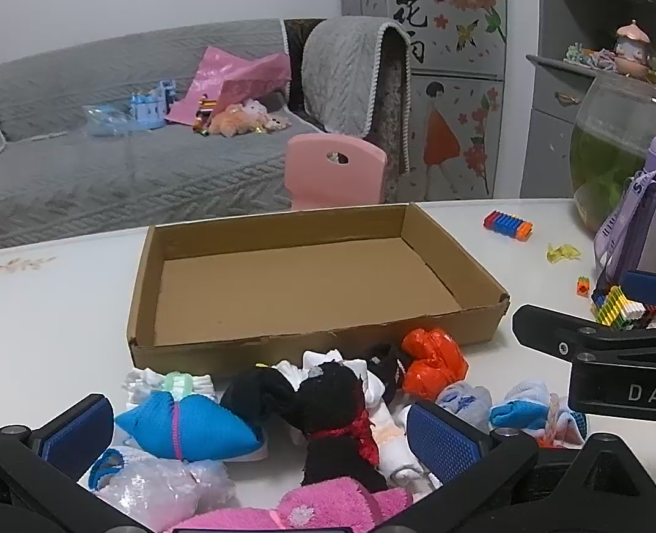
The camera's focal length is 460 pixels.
How far away from the viewer does the empty cardboard box near (473, 280) sit? Measure in metres.
Answer: 0.44 m
distance camera the purple bottle near (650, 225)
Measure in metres.
Answer: 0.40 m
Please tell me the depth of the point at (279, 95) as seen from the camera. Measure in metres.
Answer: 1.56 m
Does the point at (218, 115) appear deeper in the image than the point at (76, 168)? Reply YES or NO.
Answer: YES
How far from the camera would you say the point at (549, 194) is? Measure in metres.
Answer: 1.42 m
I want to know how far the purple bottle near (650, 225) is from the point at (407, 3). Measure in metres.
Answer: 1.21 m
How much distance separates the camera from the point at (276, 121)? Measure in metres.
Answer: 1.34 m
How far from the camera would you say the point at (407, 3) is? Measure in metres.
Answer: 1.31 m
